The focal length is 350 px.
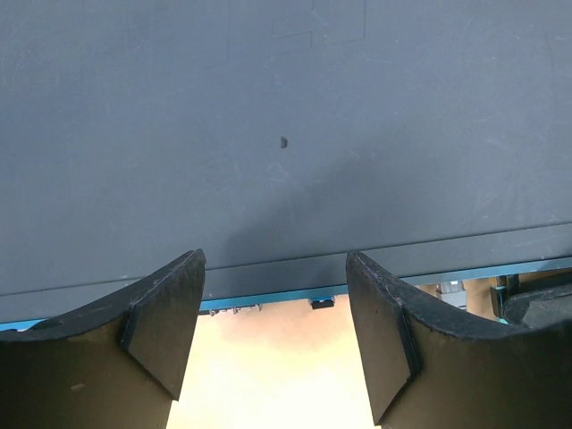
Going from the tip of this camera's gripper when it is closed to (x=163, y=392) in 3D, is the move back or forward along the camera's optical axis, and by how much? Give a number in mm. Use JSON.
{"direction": "back", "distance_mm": 47}

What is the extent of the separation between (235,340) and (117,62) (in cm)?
17.4

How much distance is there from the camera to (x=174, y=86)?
18.1 cm

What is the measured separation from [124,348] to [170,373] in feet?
0.114

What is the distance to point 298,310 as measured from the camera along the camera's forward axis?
216 mm

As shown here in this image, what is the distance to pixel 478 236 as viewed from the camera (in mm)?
165

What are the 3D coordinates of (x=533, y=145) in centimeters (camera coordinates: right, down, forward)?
(11.4, -3.5, 16.2)

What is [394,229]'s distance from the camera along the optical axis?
0.554ft

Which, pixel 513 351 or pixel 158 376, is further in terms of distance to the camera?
pixel 158 376

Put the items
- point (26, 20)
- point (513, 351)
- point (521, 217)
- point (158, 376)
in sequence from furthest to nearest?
1. point (26, 20)
2. point (521, 217)
3. point (158, 376)
4. point (513, 351)

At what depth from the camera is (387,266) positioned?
16.9 centimetres

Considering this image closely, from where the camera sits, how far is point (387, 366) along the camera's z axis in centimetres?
9.1

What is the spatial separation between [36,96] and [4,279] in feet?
0.338

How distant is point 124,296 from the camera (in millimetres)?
95

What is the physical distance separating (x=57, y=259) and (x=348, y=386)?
18.3 centimetres

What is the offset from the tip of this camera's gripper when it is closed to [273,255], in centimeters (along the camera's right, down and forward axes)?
(-0.2, 0.2, 2.6)

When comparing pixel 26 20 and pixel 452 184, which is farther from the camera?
pixel 26 20

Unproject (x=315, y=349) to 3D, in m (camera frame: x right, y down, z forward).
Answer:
(0.016, 0.080, 0.215)

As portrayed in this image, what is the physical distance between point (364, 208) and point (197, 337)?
0.444 feet

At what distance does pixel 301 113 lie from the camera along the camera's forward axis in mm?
174

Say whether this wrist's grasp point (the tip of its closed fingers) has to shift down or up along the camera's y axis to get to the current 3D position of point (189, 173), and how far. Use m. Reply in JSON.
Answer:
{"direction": "up", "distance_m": 0.040}

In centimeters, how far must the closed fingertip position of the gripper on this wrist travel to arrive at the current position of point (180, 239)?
5.9

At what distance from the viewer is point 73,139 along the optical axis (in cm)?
18.7

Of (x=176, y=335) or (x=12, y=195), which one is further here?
(x=12, y=195)

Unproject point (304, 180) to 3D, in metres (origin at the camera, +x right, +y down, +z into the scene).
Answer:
(0.008, -0.019, 0.174)

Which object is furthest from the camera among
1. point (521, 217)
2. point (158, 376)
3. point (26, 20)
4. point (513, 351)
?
point (26, 20)

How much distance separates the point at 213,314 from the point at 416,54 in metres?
0.183
